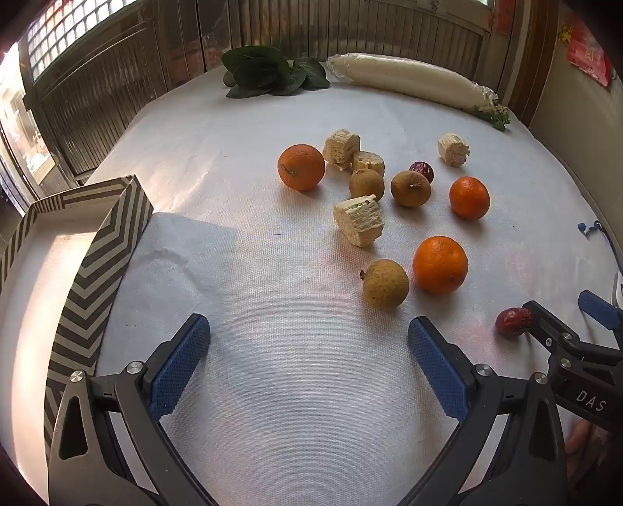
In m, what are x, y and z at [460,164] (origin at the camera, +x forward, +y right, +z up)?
(0.190, 0.149, 0.088)

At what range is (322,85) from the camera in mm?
303

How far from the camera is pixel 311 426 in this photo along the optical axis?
8.5 centimetres

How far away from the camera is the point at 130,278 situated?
125mm

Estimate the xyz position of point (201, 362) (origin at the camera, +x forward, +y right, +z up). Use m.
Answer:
(0.100, -0.052, -0.052)

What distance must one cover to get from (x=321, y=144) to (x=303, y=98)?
5.37 inches

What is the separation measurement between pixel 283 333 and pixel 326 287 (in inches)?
1.28

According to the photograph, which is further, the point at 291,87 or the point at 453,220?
the point at 291,87

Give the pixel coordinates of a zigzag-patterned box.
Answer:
(97,273)

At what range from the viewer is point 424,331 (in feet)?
0.301

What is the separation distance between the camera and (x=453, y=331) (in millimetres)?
108

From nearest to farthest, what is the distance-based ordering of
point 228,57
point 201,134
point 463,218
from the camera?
point 463,218 < point 201,134 < point 228,57

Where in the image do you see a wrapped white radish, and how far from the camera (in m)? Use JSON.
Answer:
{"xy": [409, 78], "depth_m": 0.283}

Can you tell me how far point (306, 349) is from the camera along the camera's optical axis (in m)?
0.106

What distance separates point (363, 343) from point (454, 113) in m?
0.390

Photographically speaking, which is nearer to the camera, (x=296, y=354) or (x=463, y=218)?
(x=296, y=354)

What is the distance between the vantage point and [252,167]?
7.26 inches

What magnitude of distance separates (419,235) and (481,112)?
366 mm

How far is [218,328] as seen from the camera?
0.362ft
